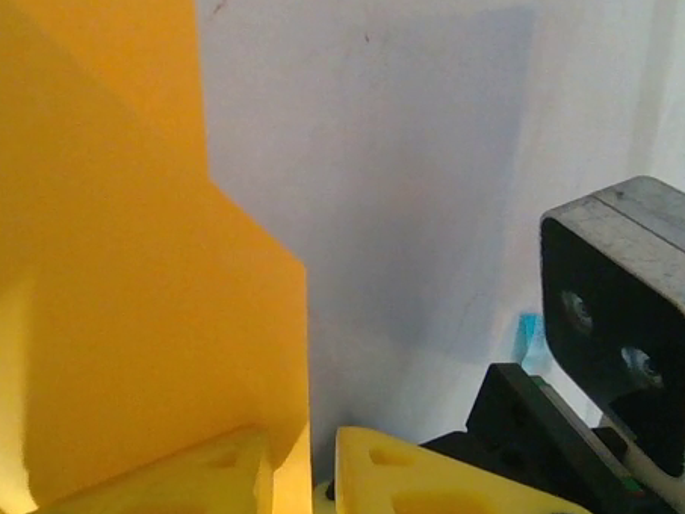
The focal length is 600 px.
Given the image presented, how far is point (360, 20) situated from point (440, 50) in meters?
0.05

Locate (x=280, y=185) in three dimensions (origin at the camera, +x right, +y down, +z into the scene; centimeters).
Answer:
(-1.3, -1.4, 11.9)

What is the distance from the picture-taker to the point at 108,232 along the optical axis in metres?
0.07

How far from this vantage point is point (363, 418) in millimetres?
171

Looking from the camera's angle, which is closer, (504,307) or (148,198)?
(148,198)

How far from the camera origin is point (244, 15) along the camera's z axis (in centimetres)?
10.1

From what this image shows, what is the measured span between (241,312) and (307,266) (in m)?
0.04

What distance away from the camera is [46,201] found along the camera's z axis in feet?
0.22

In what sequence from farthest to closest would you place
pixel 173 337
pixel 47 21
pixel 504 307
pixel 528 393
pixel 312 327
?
pixel 504 307
pixel 528 393
pixel 312 327
pixel 173 337
pixel 47 21

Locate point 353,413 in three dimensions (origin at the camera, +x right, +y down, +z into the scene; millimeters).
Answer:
(3, 43, 165)

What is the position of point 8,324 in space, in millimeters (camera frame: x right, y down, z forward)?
(-38, 8, 65)

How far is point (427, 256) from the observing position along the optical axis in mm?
190

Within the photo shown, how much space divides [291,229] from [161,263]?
0.05 meters

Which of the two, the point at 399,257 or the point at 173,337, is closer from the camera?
the point at 173,337

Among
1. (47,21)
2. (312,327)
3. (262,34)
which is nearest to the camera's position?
(47,21)

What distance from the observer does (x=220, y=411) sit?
0.307 feet

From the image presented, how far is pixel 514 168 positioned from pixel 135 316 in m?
0.21

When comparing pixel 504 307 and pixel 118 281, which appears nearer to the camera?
pixel 118 281

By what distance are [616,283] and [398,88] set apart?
7.3 cm

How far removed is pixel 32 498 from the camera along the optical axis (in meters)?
0.07

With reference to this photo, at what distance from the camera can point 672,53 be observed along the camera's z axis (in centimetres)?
59.2

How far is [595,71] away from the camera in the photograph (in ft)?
1.21

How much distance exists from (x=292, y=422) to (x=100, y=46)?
70mm
